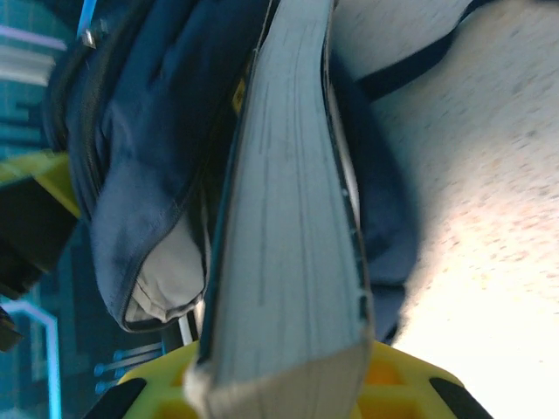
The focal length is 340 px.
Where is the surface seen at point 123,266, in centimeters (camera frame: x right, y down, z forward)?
(-8.7, 3.0, 18.8)

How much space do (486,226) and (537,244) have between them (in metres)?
0.03

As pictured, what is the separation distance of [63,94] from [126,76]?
0.05 metres

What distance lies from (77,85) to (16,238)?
96mm

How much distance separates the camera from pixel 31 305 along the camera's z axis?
2.215ft

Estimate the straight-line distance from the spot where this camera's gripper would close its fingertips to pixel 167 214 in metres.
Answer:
0.11

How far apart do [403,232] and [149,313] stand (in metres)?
0.20

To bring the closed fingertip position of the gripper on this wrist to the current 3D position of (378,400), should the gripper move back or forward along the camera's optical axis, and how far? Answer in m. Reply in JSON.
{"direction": "back", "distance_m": 0.035}

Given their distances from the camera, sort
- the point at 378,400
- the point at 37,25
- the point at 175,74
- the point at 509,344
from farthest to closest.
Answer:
1. the point at 37,25
2. the point at 509,344
3. the point at 175,74
4. the point at 378,400

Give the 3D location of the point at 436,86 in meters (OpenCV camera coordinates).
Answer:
(0.120, -0.097, 0.262)

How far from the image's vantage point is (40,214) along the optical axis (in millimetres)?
186

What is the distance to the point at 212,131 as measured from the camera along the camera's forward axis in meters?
0.18

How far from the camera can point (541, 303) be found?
0.694 ft

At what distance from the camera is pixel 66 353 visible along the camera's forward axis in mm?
694

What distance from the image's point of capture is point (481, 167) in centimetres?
23.7

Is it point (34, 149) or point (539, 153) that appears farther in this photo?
point (34, 149)

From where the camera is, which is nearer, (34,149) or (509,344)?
(509,344)

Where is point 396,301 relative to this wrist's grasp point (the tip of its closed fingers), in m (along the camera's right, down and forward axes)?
(0.095, 0.039, 0.190)

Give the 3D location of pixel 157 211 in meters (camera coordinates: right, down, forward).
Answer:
(-0.065, -0.001, 0.181)

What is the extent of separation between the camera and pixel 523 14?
0.22m

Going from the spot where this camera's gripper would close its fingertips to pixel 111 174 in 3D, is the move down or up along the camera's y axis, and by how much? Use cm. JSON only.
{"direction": "up", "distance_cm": 5.6}

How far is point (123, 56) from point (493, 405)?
0.33 m

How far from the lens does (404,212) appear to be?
0.901 feet

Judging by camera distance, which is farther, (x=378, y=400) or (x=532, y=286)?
(x=532, y=286)

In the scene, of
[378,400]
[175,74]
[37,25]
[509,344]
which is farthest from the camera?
[37,25]

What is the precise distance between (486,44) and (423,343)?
22.7 cm

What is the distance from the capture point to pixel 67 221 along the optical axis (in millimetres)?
198
